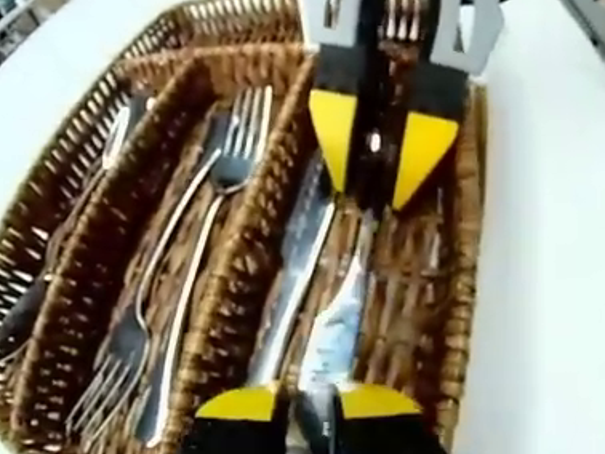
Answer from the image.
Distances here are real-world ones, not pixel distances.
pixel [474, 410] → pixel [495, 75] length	238 millimetres
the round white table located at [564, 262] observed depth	145 millimetres
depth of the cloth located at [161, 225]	not in view
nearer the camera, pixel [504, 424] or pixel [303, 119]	pixel [504, 424]
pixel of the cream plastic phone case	not found
